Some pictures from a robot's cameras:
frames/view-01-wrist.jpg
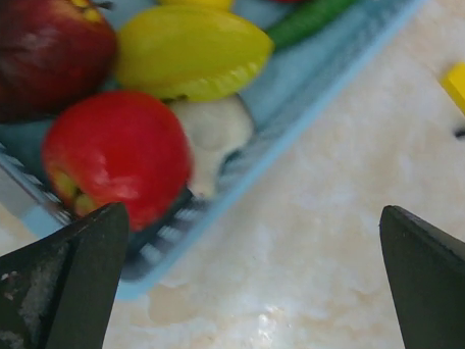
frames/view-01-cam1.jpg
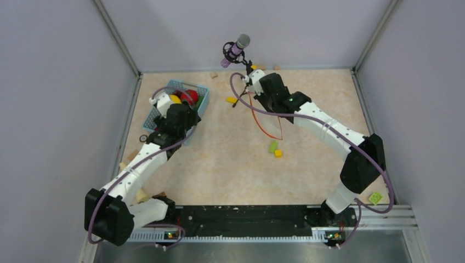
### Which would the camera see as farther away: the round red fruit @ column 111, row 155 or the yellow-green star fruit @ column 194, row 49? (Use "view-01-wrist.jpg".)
The yellow-green star fruit.

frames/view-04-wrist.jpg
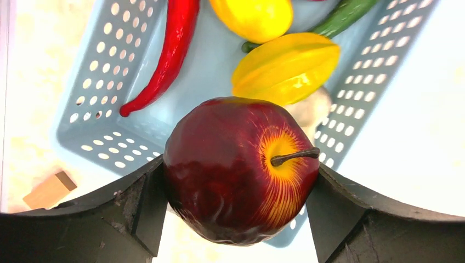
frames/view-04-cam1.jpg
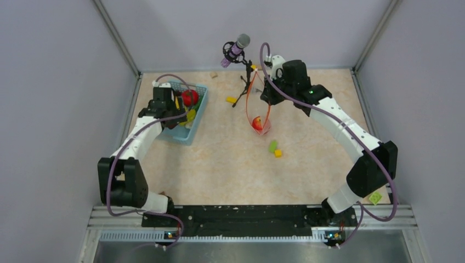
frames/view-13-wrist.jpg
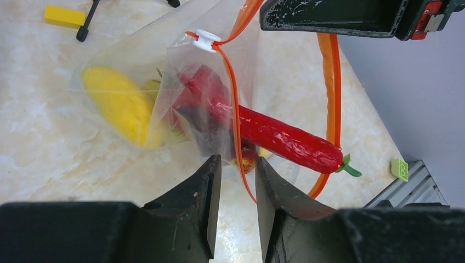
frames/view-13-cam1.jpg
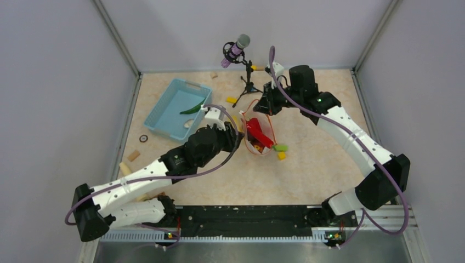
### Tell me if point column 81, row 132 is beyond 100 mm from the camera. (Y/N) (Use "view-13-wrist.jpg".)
Y.

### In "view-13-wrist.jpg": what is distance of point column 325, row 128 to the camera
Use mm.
530 mm.

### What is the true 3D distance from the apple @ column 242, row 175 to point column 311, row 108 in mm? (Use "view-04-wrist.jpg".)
158 mm.

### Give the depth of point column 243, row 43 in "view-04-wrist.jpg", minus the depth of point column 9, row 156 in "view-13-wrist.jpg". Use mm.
-47 mm.

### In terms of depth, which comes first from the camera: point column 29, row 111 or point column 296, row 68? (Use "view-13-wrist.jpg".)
Point column 29, row 111.

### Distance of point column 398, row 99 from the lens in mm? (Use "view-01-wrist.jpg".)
361 mm.

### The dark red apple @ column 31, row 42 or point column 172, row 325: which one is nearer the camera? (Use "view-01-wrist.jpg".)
The dark red apple @ column 31, row 42.

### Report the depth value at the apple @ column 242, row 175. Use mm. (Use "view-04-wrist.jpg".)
89 mm.

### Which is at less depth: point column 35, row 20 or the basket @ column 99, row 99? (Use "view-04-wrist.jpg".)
The basket @ column 99, row 99.

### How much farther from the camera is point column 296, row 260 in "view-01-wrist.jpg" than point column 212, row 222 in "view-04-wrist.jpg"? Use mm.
231 mm.

